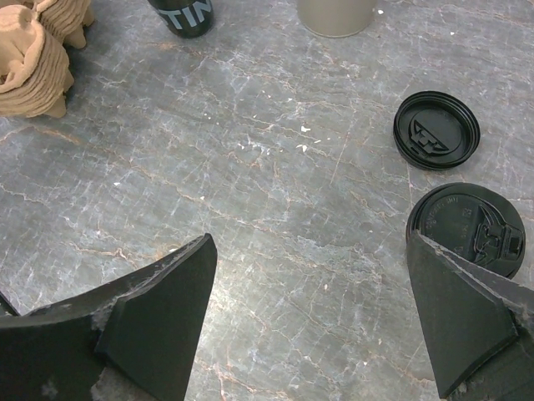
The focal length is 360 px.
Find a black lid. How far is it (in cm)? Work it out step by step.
Pixel: (435, 131)
Endpoints: (394, 130), (479, 130)
Size in the image = 479 - 394 = 85 px
Actual size ≈ 9.2 cm
Depth = focal length * actual size / size in the image = 360 * 9.2 / 85 = 39.0 cm
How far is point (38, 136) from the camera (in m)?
0.444
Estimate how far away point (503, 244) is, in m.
0.266
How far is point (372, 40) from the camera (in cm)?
46.6
